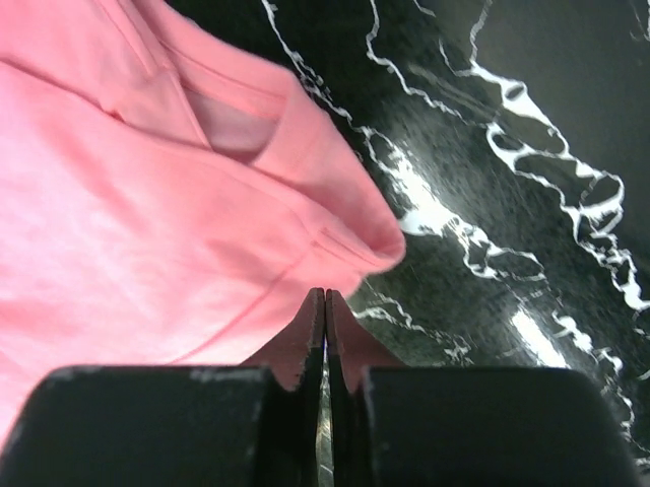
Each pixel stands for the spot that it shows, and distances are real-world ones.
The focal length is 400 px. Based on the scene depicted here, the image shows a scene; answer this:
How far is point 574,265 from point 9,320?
0.292 metres

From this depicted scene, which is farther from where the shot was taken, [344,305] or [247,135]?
[247,135]

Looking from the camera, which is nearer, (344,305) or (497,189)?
(344,305)

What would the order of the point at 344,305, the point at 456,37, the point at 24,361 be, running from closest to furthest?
the point at 344,305, the point at 456,37, the point at 24,361

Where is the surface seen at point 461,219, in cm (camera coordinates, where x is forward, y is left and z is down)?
(18.5, -6.2, -1.3)

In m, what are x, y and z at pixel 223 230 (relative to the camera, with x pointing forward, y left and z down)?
(0.181, 0.048, -0.008)

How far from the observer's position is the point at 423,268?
7.76 inches

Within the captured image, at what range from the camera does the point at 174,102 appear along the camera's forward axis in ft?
0.518

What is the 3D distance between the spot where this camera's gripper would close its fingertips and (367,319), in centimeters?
6.9

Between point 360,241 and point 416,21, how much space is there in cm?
9.0

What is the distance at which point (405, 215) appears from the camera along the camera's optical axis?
185mm

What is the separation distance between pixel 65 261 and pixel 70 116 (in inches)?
2.80

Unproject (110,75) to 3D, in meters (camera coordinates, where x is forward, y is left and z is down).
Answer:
(0.153, 0.085, -0.067)

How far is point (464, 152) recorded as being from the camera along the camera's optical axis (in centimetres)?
17.1

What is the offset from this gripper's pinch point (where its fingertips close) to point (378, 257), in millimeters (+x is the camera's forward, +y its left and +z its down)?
(30, -24, -15)

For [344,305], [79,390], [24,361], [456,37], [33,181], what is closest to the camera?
[79,390]

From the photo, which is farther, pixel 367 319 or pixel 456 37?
pixel 367 319

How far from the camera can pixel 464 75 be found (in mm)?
158

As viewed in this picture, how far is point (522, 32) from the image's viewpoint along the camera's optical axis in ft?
0.492

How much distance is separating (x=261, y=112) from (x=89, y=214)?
0.296 feet

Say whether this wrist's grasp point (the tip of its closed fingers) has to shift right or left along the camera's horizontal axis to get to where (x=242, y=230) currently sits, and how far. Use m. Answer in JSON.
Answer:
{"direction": "left", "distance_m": 0.038}

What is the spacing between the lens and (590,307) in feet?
0.666

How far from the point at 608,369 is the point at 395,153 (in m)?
0.175

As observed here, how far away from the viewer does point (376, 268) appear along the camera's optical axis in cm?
18.4

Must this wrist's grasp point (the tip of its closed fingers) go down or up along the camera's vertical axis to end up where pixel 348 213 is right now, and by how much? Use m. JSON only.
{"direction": "up", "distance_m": 0.035}

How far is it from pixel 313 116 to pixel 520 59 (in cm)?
8.4

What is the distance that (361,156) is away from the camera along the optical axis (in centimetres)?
17.4
